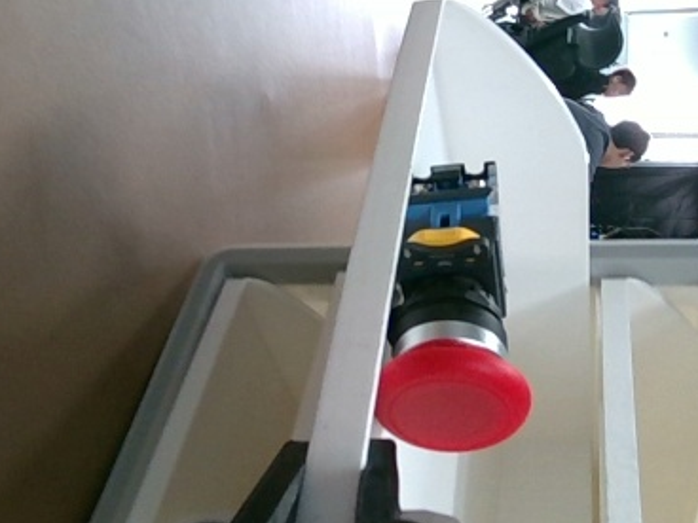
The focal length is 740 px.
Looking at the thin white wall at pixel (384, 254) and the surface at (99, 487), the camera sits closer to the thin white wall at pixel (384, 254).
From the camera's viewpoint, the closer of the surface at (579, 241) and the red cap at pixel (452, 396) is the red cap at pixel (452, 396).
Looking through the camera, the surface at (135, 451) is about 34.4cm away.
